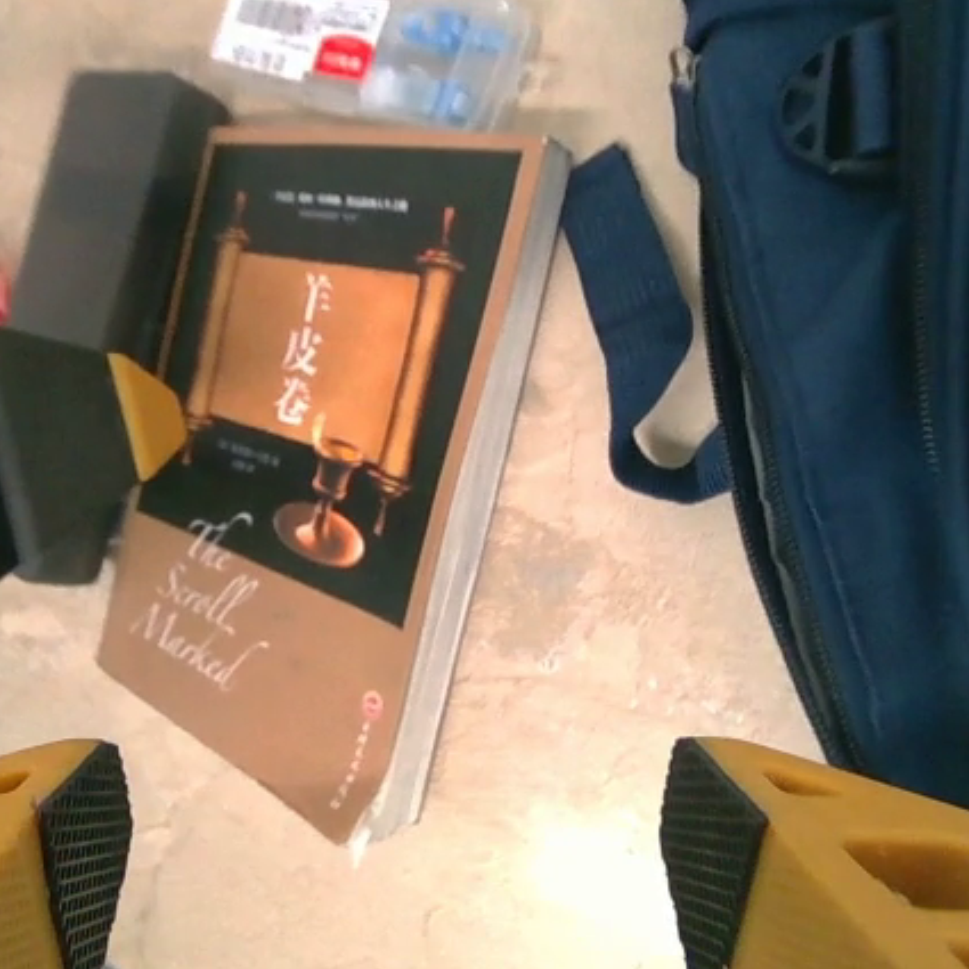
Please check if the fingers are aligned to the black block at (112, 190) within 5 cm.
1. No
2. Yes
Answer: 1. No
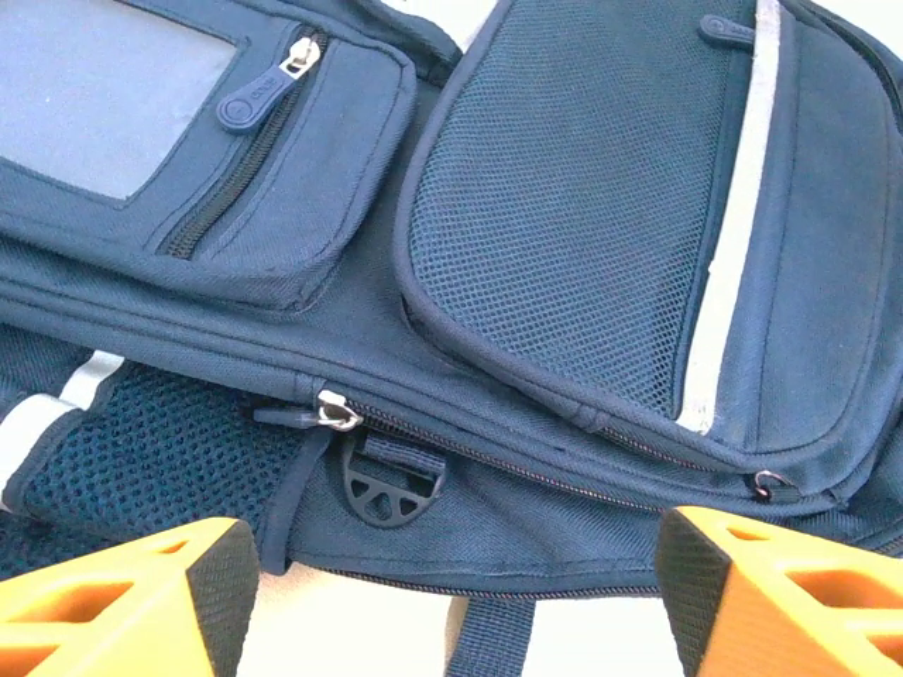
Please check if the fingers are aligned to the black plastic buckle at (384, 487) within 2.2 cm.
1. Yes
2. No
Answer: 2. No
